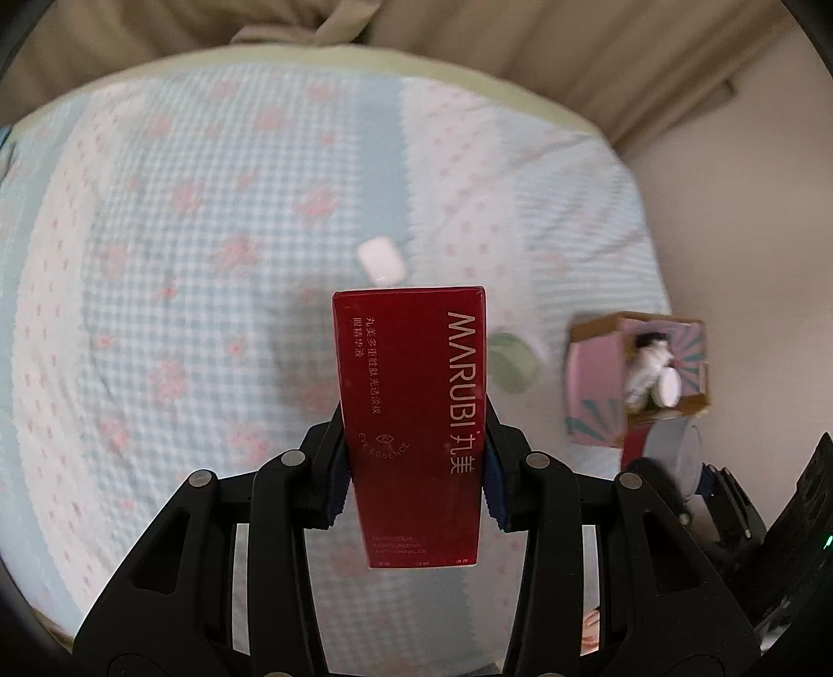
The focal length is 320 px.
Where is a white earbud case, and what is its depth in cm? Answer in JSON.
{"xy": [381, 258], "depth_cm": 33.7}
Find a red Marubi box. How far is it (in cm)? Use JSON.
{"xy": [413, 395], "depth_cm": 9.3}
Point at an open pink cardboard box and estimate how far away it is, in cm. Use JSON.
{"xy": [638, 379], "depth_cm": 37.5}
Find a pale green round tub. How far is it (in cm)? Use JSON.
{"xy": [513, 363], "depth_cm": 32.0}
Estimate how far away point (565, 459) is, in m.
0.373
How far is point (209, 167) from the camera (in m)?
0.291
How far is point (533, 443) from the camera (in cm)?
36.3
